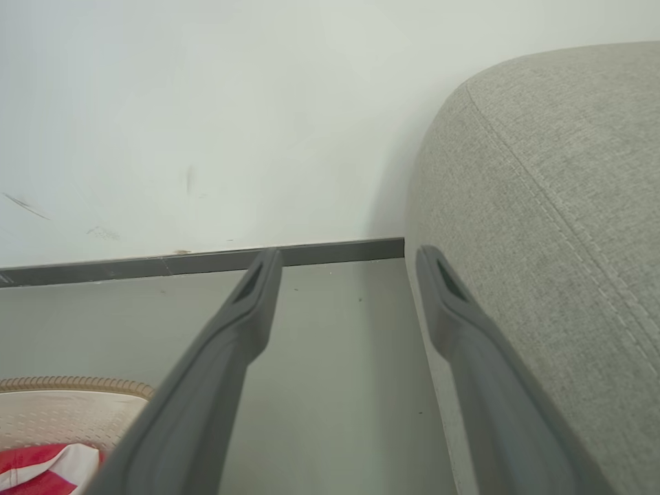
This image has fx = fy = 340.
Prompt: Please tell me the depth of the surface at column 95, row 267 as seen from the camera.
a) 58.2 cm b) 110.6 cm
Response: a

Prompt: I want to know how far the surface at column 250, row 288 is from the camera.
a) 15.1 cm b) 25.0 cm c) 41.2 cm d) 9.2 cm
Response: d

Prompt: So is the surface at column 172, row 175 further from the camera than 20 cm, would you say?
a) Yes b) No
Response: a

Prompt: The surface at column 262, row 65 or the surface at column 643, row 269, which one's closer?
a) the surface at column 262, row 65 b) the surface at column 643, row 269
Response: b

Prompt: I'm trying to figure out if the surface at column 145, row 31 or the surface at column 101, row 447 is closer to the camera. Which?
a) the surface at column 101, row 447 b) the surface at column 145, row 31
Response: b

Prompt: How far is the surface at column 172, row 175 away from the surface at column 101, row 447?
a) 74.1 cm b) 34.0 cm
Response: b

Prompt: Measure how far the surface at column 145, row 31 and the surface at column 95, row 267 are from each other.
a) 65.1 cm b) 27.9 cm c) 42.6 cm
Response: c

